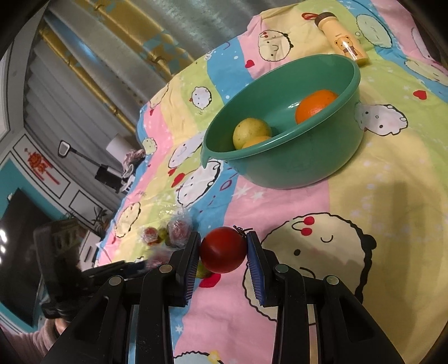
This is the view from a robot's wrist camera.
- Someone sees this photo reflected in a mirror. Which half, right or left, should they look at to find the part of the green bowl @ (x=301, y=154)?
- left
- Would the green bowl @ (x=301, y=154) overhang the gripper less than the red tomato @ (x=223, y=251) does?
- no
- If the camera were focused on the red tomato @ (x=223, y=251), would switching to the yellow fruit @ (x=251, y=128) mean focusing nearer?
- no
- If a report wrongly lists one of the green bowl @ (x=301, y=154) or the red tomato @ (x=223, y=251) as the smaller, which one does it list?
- the green bowl
